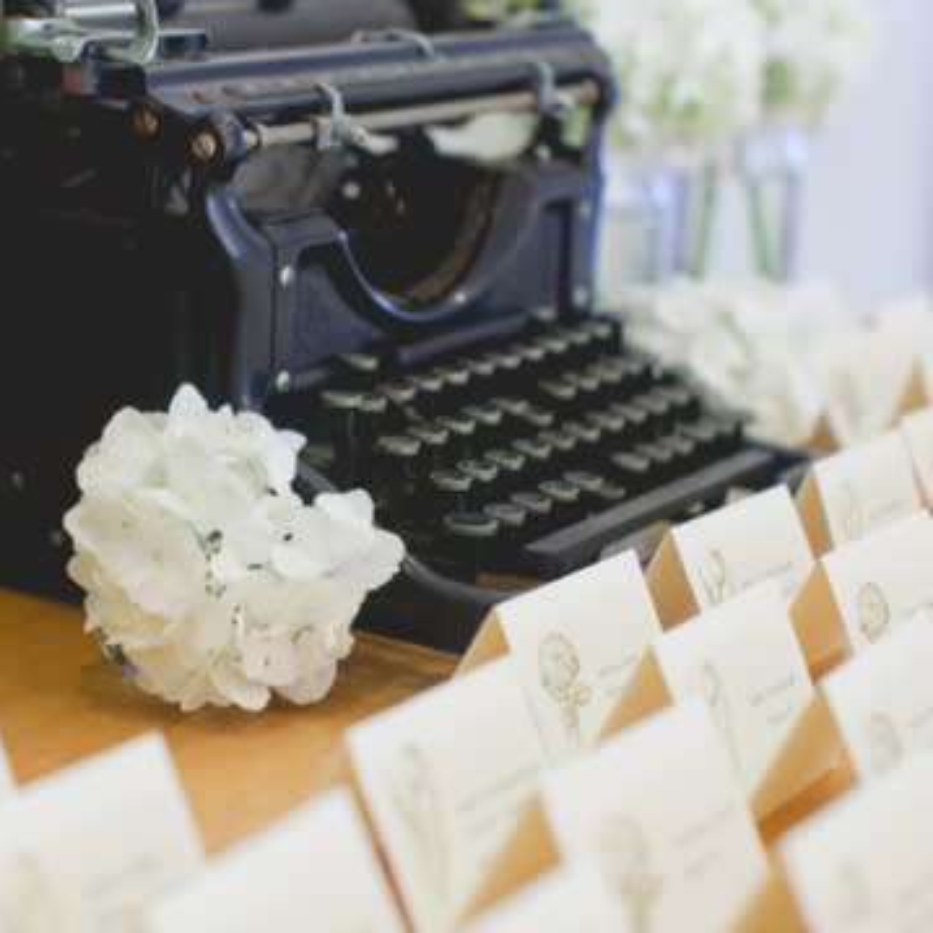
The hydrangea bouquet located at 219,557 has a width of 4 inches.
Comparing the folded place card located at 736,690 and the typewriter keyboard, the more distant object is the typewriter keyboard.
